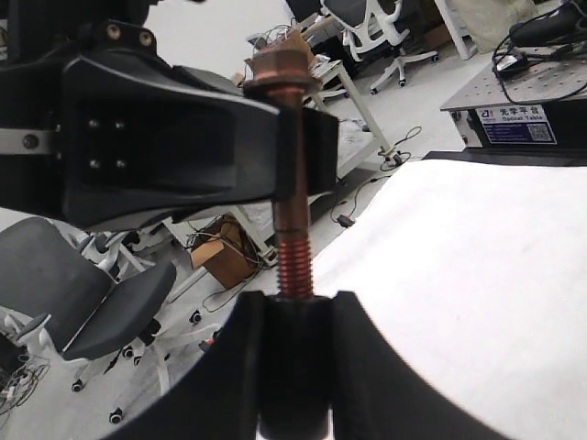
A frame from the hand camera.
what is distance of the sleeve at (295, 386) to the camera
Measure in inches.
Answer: ~4.1 in
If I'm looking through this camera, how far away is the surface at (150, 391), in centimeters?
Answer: ~202.2 cm
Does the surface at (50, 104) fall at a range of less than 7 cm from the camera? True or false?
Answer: false
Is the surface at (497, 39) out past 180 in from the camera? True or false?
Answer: false
